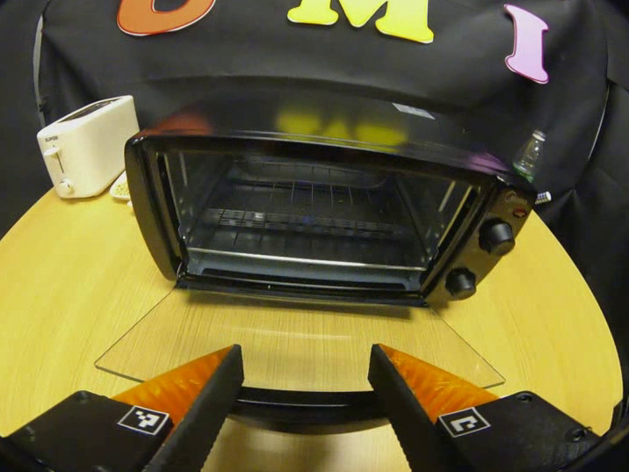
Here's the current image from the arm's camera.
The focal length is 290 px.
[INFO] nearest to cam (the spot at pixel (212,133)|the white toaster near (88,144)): The spot at pixel (212,133)
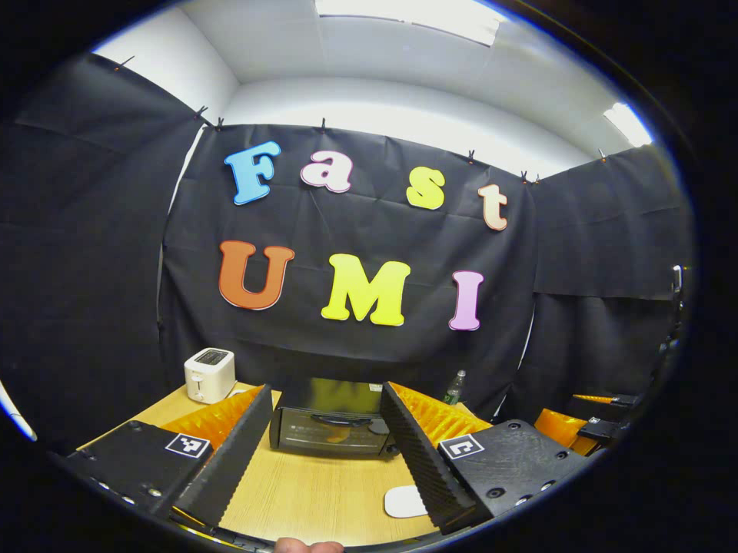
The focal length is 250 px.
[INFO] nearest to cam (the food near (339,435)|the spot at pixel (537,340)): The food near (339,435)
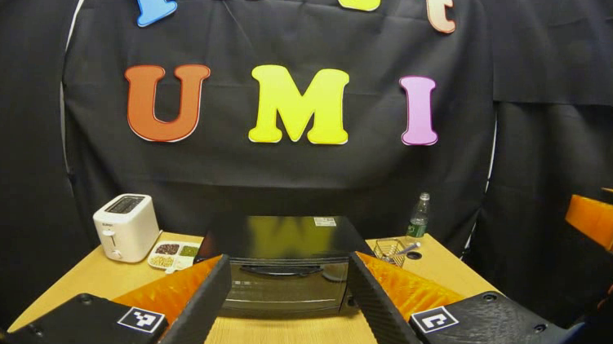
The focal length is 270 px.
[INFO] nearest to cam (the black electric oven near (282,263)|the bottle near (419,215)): The black electric oven
